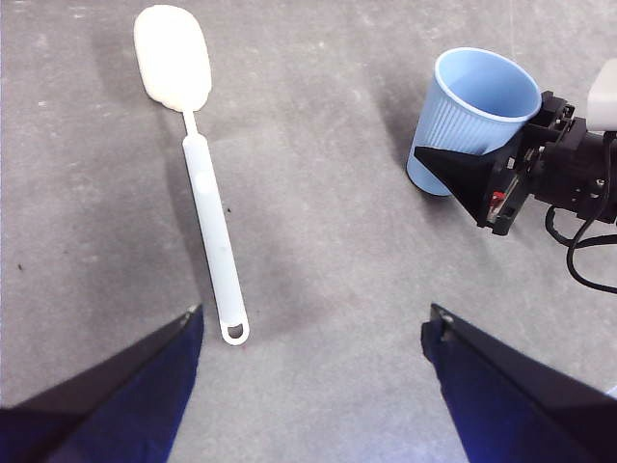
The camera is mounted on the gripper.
Query: Could you work out how far sideways the hand has to go to line up with the brush handle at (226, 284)? Use a full sentence.
Result: The lateral move that lines the hand up with the brush handle is 6.5 centimeters left.
Query: Is the cup positioned less than 20 centimeters from the arm's fingertips?
Result: no
Query: Would the gripper still be short of the brush handle after advancing 10 centimeters in the direction it points?
Result: yes
